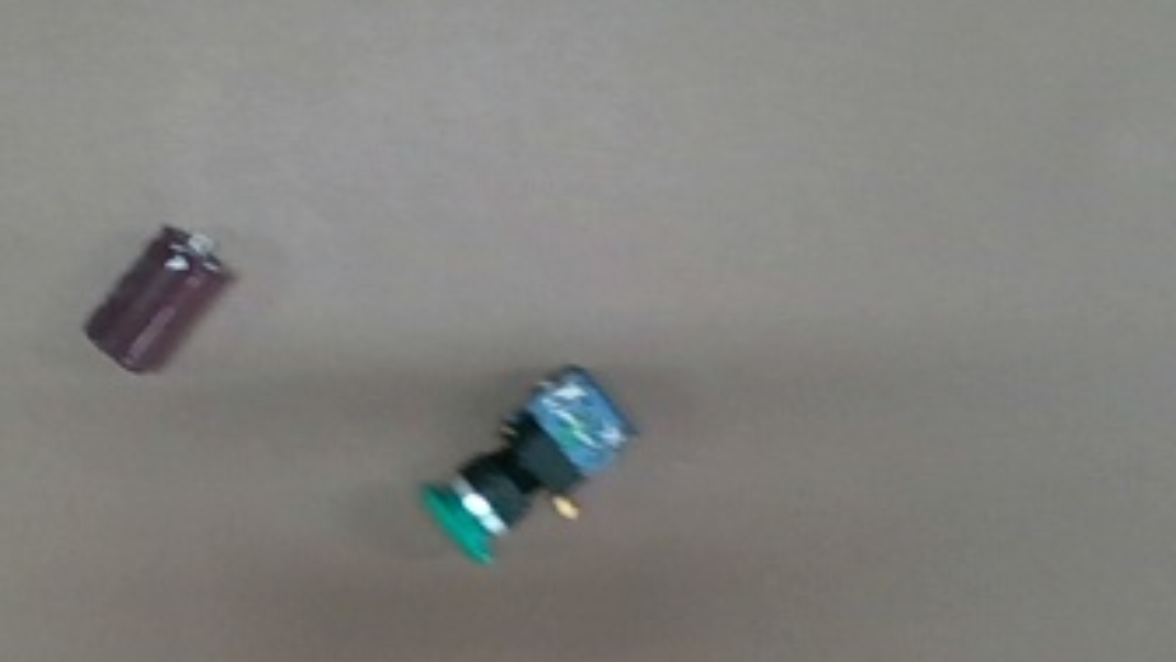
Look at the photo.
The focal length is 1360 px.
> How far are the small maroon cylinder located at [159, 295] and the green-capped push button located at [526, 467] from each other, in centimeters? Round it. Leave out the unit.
15
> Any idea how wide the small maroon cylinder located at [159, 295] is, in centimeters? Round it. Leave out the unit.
3
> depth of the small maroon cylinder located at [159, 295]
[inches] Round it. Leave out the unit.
20
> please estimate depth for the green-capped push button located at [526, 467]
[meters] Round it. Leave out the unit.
0.50
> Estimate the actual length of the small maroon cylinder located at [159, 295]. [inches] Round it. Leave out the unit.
2
